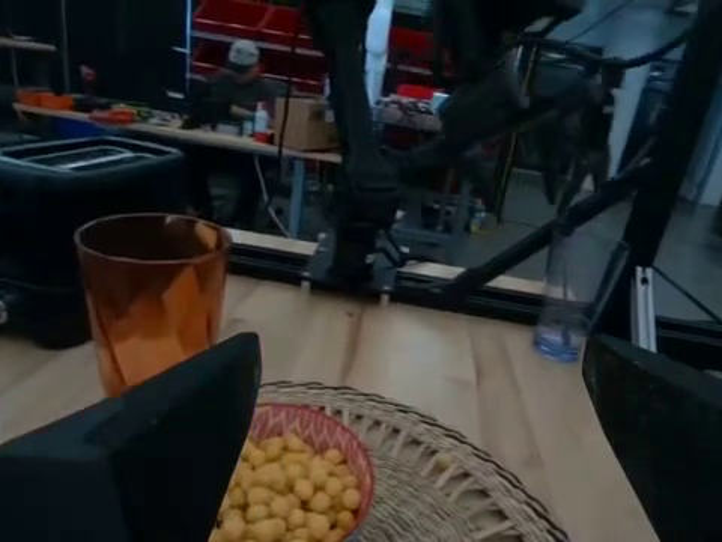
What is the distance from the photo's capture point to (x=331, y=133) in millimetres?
2584

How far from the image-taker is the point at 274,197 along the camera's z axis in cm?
318.5

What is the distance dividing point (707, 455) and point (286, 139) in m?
2.605

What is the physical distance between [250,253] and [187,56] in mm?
3868

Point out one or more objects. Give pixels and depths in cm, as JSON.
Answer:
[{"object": "bowl", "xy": [298, 475], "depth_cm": 28.0}, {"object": "cup", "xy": [151, 301], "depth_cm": 29.1}]

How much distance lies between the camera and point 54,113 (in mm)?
2708

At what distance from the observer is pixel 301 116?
2491mm

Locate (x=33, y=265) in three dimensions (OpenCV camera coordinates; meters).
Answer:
(-0.286, -0.004, 0.439)

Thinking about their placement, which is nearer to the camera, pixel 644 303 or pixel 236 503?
pixel 236 503

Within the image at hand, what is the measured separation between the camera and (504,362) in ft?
1.798

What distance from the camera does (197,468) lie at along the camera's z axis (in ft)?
0.263

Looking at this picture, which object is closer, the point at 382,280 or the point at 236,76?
the point at 382,280

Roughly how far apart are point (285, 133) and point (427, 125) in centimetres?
73.4

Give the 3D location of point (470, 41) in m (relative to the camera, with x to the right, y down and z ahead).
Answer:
(0.100, -0.209, 0.439)

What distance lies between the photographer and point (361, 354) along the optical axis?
523 mm

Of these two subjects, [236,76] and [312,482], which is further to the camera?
[236,76]

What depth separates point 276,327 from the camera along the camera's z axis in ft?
1.823

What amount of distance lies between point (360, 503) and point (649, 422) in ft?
0.725
